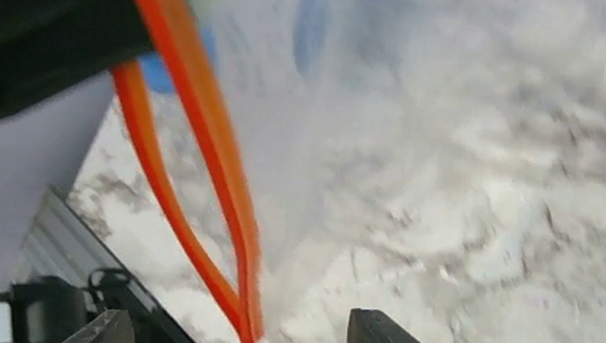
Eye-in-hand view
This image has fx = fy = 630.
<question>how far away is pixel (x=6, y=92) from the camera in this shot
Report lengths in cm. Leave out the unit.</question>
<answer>21.1</answer>
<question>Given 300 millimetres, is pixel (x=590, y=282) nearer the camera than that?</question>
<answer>No</answer>
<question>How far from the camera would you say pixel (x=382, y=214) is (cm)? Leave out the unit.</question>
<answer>47.5</answer>
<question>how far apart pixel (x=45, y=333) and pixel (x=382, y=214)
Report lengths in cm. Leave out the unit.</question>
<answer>28.7</answer>
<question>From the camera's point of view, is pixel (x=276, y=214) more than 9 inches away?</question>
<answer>Yes</answer>
